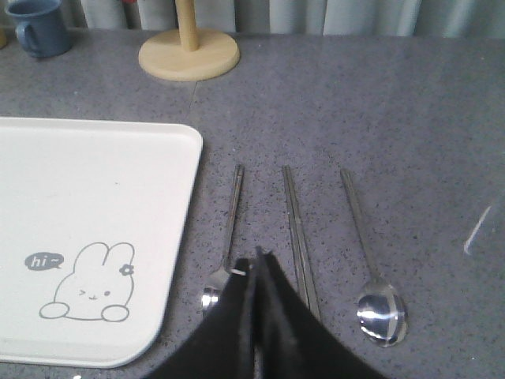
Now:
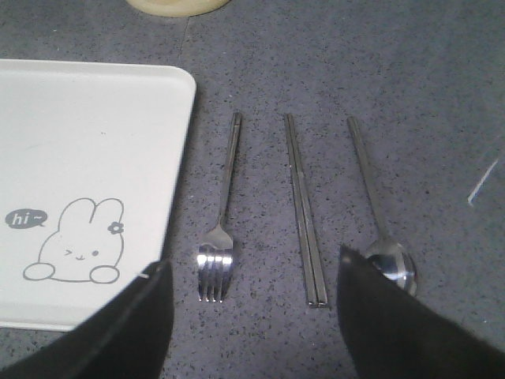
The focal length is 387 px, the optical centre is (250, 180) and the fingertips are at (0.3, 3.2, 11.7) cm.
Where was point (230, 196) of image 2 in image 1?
[233, 240]
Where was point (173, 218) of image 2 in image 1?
[180, 261]
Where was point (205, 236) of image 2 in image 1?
[209, 277]
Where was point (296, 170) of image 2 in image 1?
[293, 216]
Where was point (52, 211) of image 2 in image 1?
[68, 254]
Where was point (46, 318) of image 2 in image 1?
[60, 354]
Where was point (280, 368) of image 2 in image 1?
out of view
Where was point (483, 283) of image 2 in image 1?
[470, 322]
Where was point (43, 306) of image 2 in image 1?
[57, 343]
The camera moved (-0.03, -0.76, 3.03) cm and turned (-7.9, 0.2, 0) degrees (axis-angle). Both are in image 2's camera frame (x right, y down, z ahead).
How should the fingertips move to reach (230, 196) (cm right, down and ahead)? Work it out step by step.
Same point in image 1: (233, 240)
Lens distortion: small
With the camera's turn undone = (233, 240) rotated by (7.9, -0.2, 0) degrees = (232, 186)
Shift in y = 186 - 196 = -10 px
Pixels from centre = 186 - 180 = 6 px
Depth = (focal length * move down - pixels from centre * move ahead) / shift = (387 * (-0.76) - 6 * 3.03) / (-10) = (-294.12 - 18.18) / (-10) = -312.3 / (-10) = 31.2 cm
Right of the camera = (x - centre x) * depth / focal length = (230 - 250) * 31.2 / 387 = -1.6 cm
Down from the camera = (y - centre y) * depth / focal length = (196 - 180) * 31.2 / 387 = 1.3 cm
From the fingertips = (right, down, depth) - fingertips = (-1.6, 1.3, 31.2) - (0.3, 3.2, 11.7) = (-1.9, -1.9, 19.5) cm
Would closing now pinch that exact spot? no
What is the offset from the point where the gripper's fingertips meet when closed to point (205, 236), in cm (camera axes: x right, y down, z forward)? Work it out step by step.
Same point in image 1: (209, 277)
Lens distortion: small
With the camera's turn undone = (209, 277) rotated by (7.9, -0.2, 0) degrees = (209, 222)
Shift in y = 222 - 236 = -14 px
Pixels from centre = 222 - 180 = 42 px
Depth = (focal length * move down - pixels from centre * move ahead) / shift = (387 * (-0.76) - 42 * 3.03) / (-14) = (-294.12 - 127.26) / (-14) = -421.38 / (-14) = 30.1 cm
Right of the camera = (x - centre x) * depth / focal length = (205 - 250) * 30.1 / 387 = -3.5 cm
Down from the camera = (y - centre y) * depth / focal length = (236 - 180) * 30.1 / 387 = 4.4 cm
From the fingertips = (right, down, depth) - fingertips = (-3.5, 4.4, 30.1) - (0.3, 3.2, 11.7) = (-3.8, 1.2, 18.4) cm
Would closing now pinch that exact spot? no
